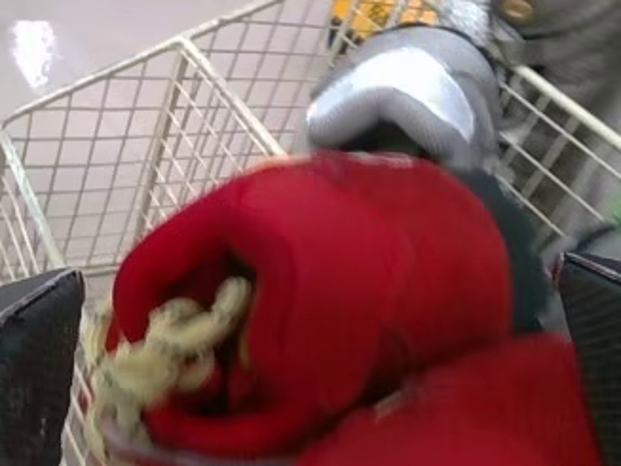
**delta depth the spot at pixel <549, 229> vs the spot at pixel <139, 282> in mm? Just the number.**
78

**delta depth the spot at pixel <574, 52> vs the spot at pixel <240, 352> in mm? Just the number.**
76

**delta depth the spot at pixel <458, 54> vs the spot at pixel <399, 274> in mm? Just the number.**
76

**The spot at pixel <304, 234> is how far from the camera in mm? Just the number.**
125

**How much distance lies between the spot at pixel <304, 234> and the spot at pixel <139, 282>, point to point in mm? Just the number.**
39

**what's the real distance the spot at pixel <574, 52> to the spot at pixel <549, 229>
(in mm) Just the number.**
51

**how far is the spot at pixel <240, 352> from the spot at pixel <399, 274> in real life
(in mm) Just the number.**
33

